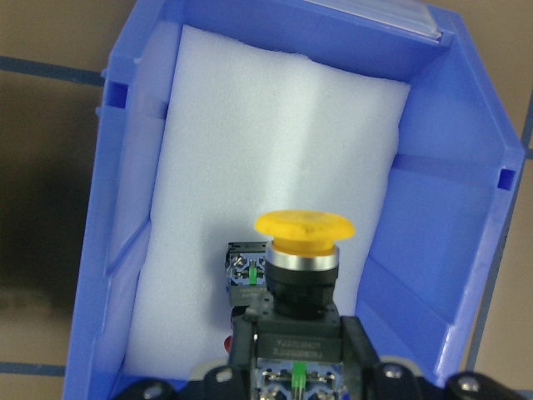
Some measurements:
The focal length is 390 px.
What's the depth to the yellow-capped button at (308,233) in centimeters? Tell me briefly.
It's 15.2 centimeters away.
